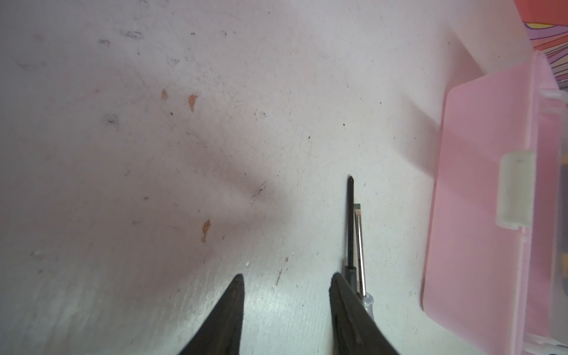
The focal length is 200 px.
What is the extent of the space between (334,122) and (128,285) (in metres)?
0.152

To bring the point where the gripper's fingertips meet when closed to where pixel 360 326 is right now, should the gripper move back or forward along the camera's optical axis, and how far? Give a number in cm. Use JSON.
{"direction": "back", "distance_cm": 3.0}

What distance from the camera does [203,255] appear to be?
0.107 m

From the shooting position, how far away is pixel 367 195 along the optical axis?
6.78 inches

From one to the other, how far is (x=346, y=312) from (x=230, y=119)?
0.102m

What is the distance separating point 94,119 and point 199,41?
0.060 meters

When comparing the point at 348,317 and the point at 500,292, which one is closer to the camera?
the point at 348,317

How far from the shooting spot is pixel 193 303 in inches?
4.13

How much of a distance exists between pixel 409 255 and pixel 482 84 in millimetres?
183

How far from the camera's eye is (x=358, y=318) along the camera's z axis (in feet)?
0.221

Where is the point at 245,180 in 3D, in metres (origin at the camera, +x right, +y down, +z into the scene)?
(-0.024, 0.003, 0.118)

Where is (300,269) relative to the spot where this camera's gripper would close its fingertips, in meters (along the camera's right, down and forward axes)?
(0.011, 0.011, 0.044)

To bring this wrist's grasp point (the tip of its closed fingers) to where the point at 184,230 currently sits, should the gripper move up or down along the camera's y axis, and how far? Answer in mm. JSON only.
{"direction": "up", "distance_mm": 24}

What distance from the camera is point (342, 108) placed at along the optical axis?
0.513ft

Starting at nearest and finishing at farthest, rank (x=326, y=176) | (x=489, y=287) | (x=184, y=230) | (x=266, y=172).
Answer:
1. (x=184, y=230)
2. (x=266, y=172)
3. (x=326, y=176)
4. (x=489, y=287)

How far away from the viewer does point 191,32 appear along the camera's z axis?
103 mm

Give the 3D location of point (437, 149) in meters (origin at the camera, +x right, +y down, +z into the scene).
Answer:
(0.177, -0.027, 0.232)

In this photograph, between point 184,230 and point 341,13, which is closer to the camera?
point 184,230

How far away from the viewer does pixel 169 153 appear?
99 mm

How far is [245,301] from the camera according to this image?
0.119 metres

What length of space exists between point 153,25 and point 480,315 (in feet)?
0.998

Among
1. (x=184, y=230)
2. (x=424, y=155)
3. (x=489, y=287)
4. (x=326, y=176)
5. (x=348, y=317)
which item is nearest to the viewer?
(x=348, y=317)

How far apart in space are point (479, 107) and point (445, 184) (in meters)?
0.080

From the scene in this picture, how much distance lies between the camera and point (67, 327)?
0.082 metres

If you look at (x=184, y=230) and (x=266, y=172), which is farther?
(x=266, y=172)

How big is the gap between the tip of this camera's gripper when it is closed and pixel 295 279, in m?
0.046

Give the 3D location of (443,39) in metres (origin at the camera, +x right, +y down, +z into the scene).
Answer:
(0.190, -0.152, 0.238)
